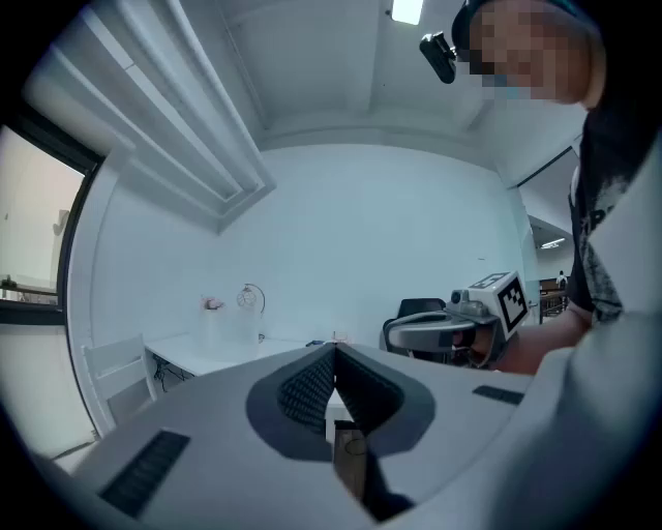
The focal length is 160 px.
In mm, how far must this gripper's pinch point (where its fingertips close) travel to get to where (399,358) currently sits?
44

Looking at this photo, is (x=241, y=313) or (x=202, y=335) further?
(x=241, y=313)

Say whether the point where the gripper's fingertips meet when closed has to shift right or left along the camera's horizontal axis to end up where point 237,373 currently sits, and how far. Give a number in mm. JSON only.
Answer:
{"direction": "left", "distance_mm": 56}

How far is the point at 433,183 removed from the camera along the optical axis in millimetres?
1187

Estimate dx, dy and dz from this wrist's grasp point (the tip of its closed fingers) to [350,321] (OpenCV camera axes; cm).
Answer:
(11.3, 33.7, 93.7)

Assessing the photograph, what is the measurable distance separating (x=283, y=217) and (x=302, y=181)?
0.374 metres

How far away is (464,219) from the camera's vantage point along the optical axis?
1115 mm

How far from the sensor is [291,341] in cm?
105.0

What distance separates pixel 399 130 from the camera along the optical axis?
1385mm

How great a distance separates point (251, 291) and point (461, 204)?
6.226 feet

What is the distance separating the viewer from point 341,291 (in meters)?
1.085

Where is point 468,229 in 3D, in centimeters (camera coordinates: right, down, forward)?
(118.6, -31.7, 110.0)

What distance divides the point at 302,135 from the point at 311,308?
71.44 inches

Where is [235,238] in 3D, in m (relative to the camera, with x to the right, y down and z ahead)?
(-0.838, -0.231, 1.209)

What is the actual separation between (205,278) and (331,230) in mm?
1115

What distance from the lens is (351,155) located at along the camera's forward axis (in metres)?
1.283

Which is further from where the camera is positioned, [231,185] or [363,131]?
[363,131]

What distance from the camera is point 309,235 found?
1166mm

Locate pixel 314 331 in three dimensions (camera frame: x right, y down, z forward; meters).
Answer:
(-0.125, 0.470, 1.050)

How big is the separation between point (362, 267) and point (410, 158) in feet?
3.880

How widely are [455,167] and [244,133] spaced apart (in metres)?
1.885

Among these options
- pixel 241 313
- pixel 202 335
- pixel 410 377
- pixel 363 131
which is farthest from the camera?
pixel 363 131

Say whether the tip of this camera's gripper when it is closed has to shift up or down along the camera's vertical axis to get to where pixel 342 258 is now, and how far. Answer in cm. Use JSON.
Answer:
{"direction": "up", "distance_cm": 10.5}

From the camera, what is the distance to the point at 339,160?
1277 millimetres

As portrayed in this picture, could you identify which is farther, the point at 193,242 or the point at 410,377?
the point at 193,242

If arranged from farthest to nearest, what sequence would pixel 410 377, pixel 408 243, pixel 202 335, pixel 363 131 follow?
pixel 363 131, pixel 408 243, pixel 202 335, pixel 410 377

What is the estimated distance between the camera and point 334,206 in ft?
3.920
